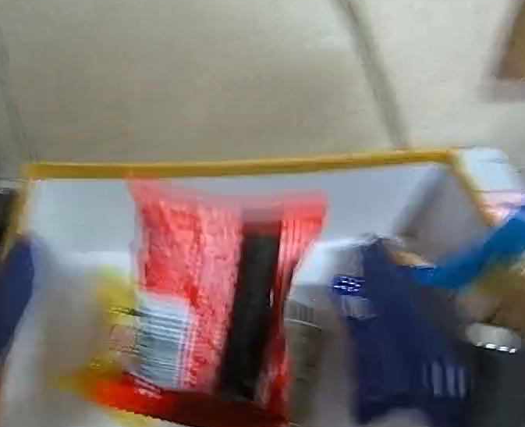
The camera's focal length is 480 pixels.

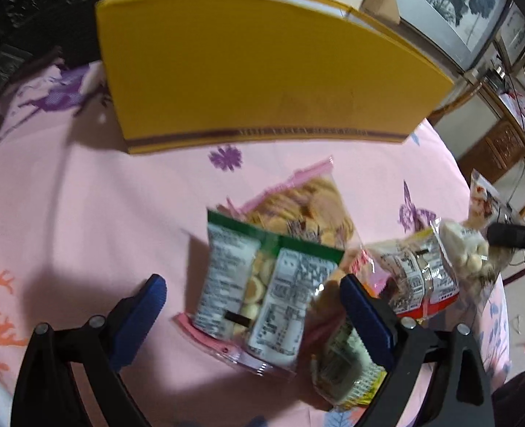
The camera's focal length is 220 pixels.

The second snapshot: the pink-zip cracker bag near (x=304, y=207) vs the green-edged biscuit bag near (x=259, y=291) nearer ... the green-edged biscuit bag
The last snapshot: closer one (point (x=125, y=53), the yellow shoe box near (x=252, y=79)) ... point (x=125, y=53)
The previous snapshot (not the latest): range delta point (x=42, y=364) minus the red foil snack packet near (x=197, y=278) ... 19.6 cm
